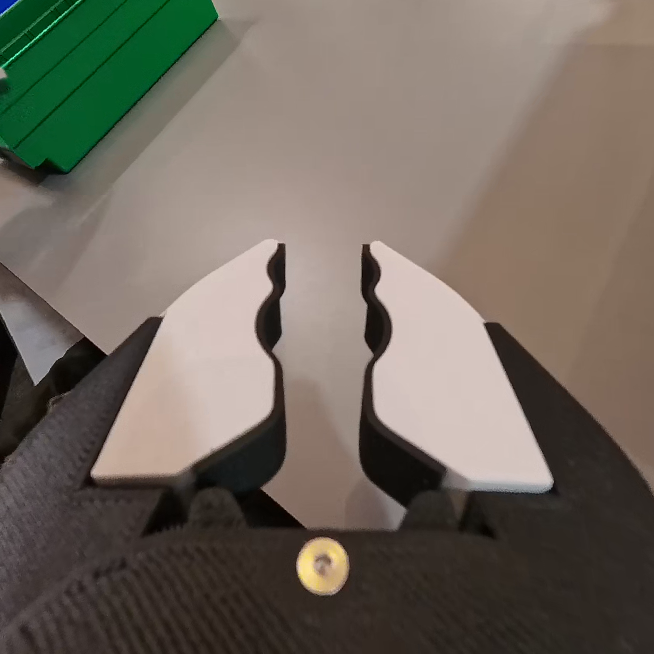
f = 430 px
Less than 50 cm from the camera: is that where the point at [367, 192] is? Yep
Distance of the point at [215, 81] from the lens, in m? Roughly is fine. Its depth is about 0.40 m.
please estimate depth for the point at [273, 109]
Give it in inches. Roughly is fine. That's 13 in.
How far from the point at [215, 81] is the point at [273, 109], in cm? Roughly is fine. Approximately 11 cm.
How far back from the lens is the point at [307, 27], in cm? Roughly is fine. Approximately 38 cm.
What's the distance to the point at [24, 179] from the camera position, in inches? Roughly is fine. The depth is 18 in.
